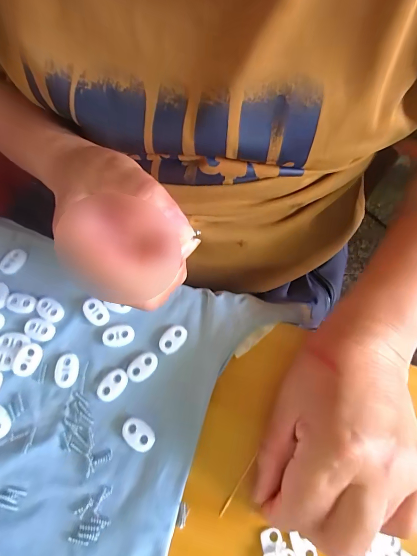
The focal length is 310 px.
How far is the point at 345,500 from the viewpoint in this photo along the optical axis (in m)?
0.145

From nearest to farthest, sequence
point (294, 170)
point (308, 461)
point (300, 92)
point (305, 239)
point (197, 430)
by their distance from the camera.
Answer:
point (308, 461) → point (300, 92) → point (197, 430) → point (294, 170) → point (305, 239)

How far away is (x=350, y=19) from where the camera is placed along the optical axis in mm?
153

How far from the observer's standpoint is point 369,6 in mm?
149

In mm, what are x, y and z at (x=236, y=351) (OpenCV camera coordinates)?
(20, 52, 222)

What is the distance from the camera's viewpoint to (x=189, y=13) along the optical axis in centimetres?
16.7

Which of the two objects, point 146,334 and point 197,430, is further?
point 146,334

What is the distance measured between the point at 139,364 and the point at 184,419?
1.87 inches

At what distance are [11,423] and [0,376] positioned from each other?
3.3 cm

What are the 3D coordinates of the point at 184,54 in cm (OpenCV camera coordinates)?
(-1.4, -12.9, 17.7)

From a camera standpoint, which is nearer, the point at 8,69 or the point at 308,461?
the point at 308,461

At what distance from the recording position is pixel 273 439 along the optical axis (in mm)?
181

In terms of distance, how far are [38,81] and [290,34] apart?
0.517ft

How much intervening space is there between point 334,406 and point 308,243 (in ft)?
0.574

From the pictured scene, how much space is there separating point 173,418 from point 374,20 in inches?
9.86

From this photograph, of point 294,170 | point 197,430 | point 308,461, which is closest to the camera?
point 308,461

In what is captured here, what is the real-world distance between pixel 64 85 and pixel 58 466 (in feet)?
0.787

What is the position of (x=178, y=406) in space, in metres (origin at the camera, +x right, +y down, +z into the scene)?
(-0.020, 0.085, 0.208)

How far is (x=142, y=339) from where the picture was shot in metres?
0.229

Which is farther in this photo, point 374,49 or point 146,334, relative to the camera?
point 146,334

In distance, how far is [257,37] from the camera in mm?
156

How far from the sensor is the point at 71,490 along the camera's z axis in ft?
0.634

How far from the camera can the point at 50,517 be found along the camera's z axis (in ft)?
0.618
